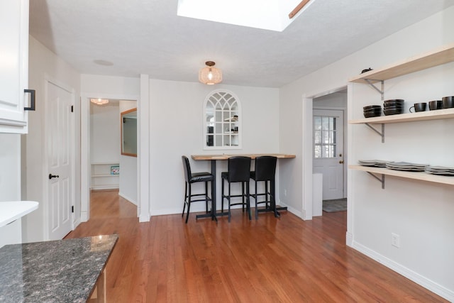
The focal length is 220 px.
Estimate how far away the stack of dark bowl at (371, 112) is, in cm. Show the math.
Endpoints: (363, 111), (381, 109)
True span ≈ 18.9 cm
Apparent span = √((381 - 363)² + (111 - 109)²) = 18 px
Distance = focal length · true span / apparent span = 220 · 18.9 / 18 = 231.0 cm
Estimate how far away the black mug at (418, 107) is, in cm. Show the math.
Endpoints: (409, 108), (426, 107)
True span ≈ 14.6 cm
Apparent span = √((426 - 409)² + (108 - 107)²) = 17 px
Distance = focal length · true span / apparent span = 220 · 14.6 / 17 = 188.9 cm
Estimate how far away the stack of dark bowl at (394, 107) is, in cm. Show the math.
Endpoints: (383, 107), (403, 107)
True span ≈ 19.1 cm
Apparent span = 403 - 383 = 20 px
Distance = focal length · true span / apparent span = 220 · 19.1 / 20 = 210.1 cm
